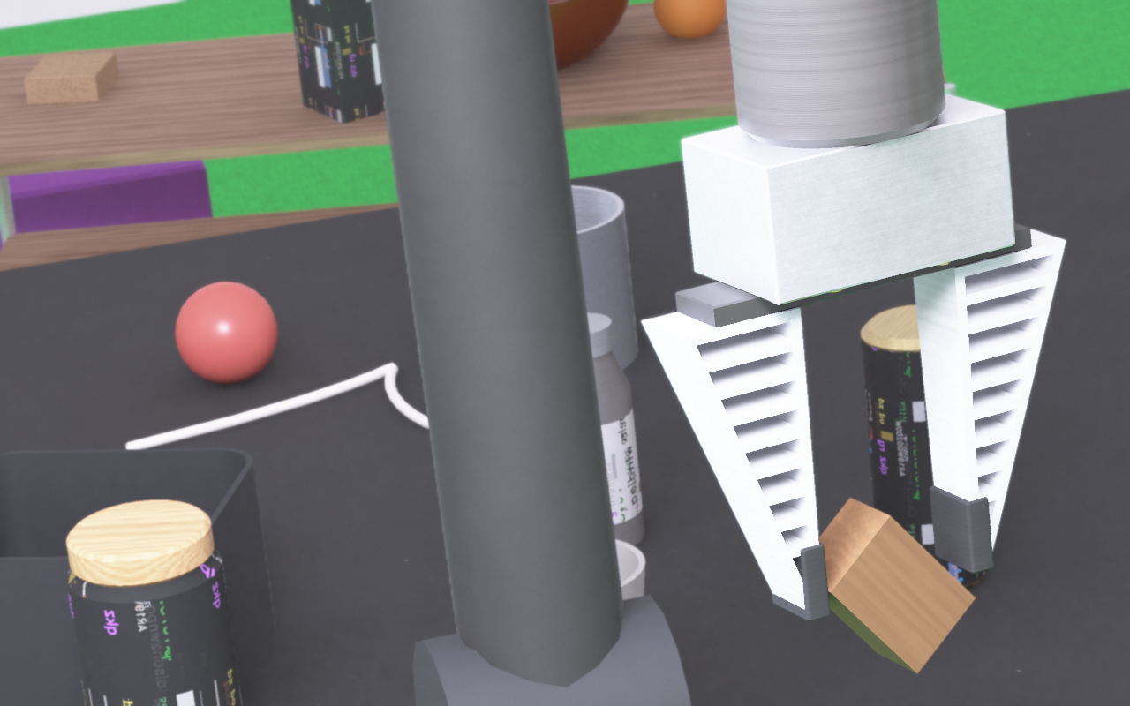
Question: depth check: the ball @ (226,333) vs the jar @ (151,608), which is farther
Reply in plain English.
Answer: Farther: the ball

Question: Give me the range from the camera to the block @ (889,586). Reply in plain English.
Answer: Close to 114 cm.

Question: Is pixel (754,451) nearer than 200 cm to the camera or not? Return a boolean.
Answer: true

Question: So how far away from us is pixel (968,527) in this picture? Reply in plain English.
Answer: Looks like 115 cm.

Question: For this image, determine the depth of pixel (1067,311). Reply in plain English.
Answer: 233 cm, roughly.

